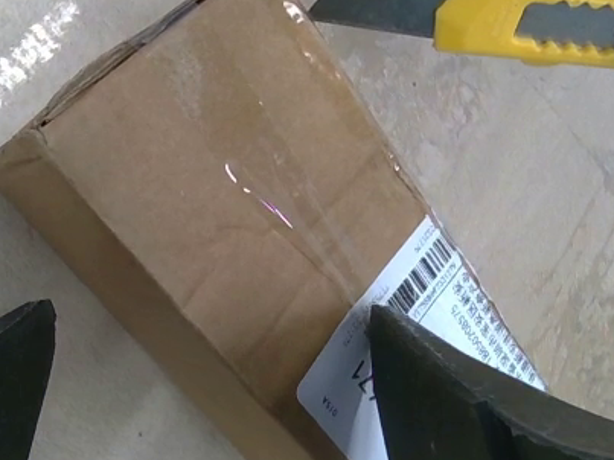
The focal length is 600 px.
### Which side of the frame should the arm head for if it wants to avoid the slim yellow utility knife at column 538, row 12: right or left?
left

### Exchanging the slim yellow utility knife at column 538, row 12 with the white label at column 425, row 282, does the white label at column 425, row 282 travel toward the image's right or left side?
right

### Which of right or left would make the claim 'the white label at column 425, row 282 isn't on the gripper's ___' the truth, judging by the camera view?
left

